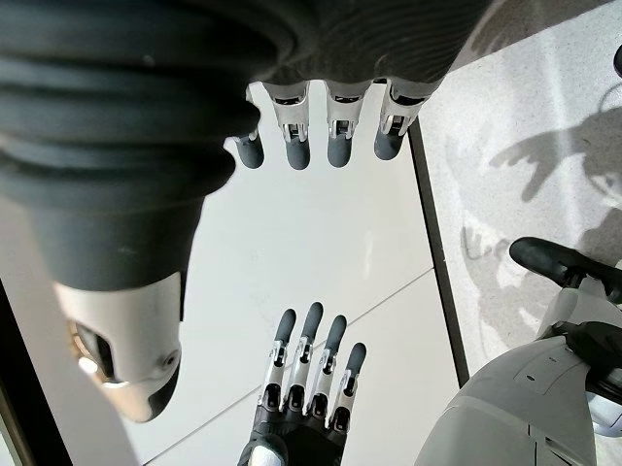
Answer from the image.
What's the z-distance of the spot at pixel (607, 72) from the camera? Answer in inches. The depth is 18.5 inches.
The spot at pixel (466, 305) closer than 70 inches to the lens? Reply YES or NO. YES
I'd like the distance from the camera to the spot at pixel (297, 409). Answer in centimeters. Around 23.6 centimeters.
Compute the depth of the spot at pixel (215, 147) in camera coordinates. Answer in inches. 2.4 inches, roughly.
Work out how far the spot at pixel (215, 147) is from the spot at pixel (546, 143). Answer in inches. Straight line: 28.2 inches.
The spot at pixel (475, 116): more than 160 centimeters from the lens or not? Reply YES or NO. NO
